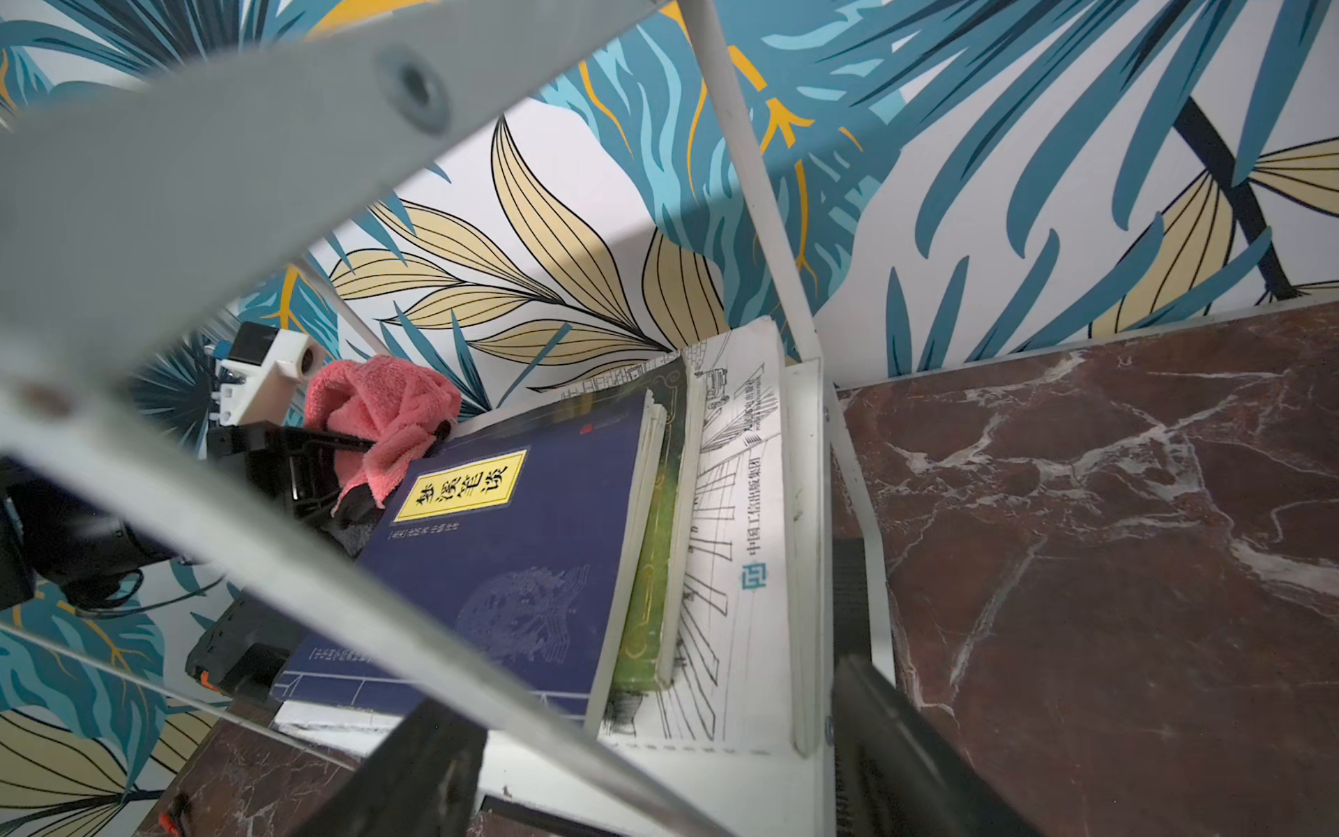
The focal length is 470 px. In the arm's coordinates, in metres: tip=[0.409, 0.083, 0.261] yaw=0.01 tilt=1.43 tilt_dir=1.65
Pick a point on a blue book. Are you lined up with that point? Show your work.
Blue book: pixel (504, 542)
Where the gripper would land if lowered vertically: (770, 801)
Error right in the image ≈ -0.096 m
Error up in the image ≈ 0.093 m
Image right, in the arm's axes = (cos(yaw), sin(yaw)) = (cos(0.01), sin(0.01)) = (1.000, 0.010)
Image up, in the arm's axes = (-sin(yaw), cos(yaw)) = (-0.010, 1.000)
Move = error right × image right + error up × image up = -0.096 × (1.000, 0.010) + 0.093 × (-0.010, 1.000) = (-0.097, 0.092) m
Target = tip + move = (0.409, 0.083) + (-0.097, 0.092) = (0.312, 0.175) m
Distance to move = √((-0.097)² + 0.092²) = 0.134 m
Lined up (within 0.02 m)? 0.134 ≥ 0.02, so no
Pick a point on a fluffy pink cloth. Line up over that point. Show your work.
Fluffy pink cloth: pixel (383, 399)
Where the gripper would land if lowered vertically: (770, 801)
Error right in the image ≈ -0.215 m
Error up in the image ≈ 0.225 m
Image right, in the arm's axes = (cos(yaw), sin(yaw)) = (cos(0.01), sin(0.01)) = (1.000, 0.010)
Image up, in the arm's axes = (-sin(yaw), cos(yaw)) = (-0.010, 1.000)
Move = error right × image right + error up × image up = -0.215 × (1.000, 0.010) + 0.225 × (-0.010, 1.000) = (-0.217, 0.223) m
Target = tip + move = (0.409, 0.083) + (-0.217, 0.223) = (0.192, 0.306) m
Distance to move = √((-0.217)² + 0.223²) = 0.311 m
Lined up before moving (within 0.02 m)? 0.311 ≥ 0.02, so no
